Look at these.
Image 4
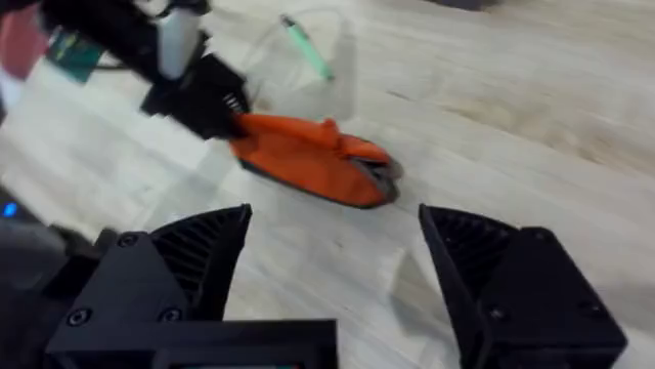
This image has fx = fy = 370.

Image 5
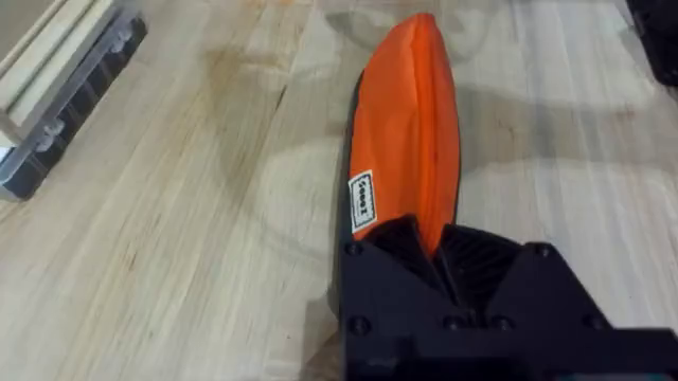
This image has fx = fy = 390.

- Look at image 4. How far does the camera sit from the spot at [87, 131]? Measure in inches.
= 28.1
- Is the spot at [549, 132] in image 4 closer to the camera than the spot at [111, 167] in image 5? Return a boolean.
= false
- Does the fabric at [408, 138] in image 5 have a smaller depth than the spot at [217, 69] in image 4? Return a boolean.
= true
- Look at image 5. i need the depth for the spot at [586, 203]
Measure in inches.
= 12.5
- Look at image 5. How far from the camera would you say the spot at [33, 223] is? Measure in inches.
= 10.2
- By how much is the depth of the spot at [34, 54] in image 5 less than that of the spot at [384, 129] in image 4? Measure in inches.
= 8.8
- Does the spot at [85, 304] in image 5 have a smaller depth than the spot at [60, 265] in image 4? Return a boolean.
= true
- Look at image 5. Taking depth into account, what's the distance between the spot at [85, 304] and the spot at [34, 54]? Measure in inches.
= 7.0
